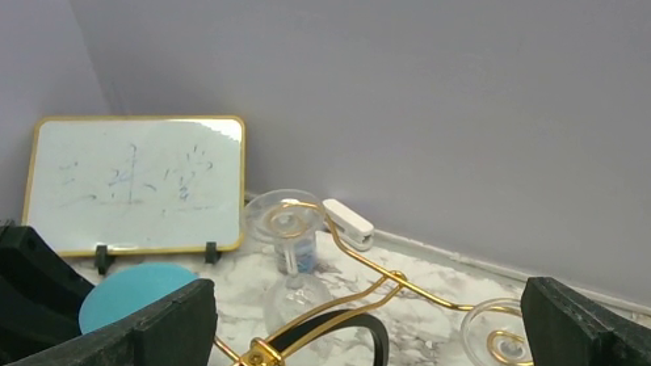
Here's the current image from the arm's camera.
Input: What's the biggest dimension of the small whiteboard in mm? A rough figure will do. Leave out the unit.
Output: 299
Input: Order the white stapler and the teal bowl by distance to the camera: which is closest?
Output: teal bowl
